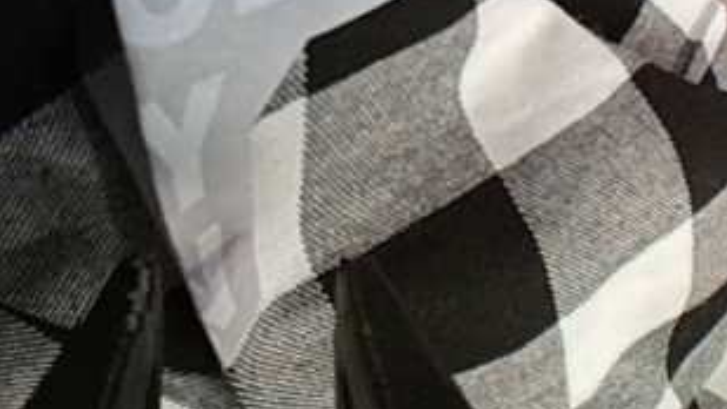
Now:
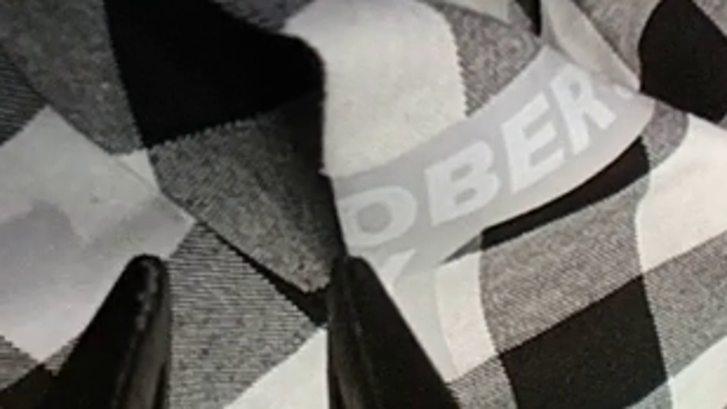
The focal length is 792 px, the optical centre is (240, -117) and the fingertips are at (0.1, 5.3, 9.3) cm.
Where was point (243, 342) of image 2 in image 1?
[16, 404]
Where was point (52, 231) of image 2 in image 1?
out of view
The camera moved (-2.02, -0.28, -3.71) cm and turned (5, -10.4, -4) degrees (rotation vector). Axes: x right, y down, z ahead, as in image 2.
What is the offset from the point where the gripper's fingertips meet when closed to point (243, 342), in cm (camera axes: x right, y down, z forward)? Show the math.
Same point in image 1: (16, 404)
Lens distortion: too large to triangulate
Estimated depth ≈ 12.9 cm
Right of the camera ≈ 0.0 cm
Down from the camera ≈ 8.4 cm
Offset = (right, down, depth) − fingertips = (0.0, 8.4, 12.9) − (0.1, 5.3, 9.3) = (-0.1, 3.1, 3.6) cm
Would closing now pinch that exact spot? no
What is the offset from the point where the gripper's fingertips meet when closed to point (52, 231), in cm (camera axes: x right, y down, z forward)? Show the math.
Same point in image 1: out of view, so can't triangulate
Estimated depth ≈ 11.7 cm
Right of the camera ≈ -3.0 cm
Down from the camera ≈ 5.6 cm
Offset = (right, down, depth) − fingertips = (-3.0, 5.6, 11.7) − (0.1, 5.3, 9.3) = (-3.1, 0.3, 2.4) cm
Would closing now pinch that exact spot? no
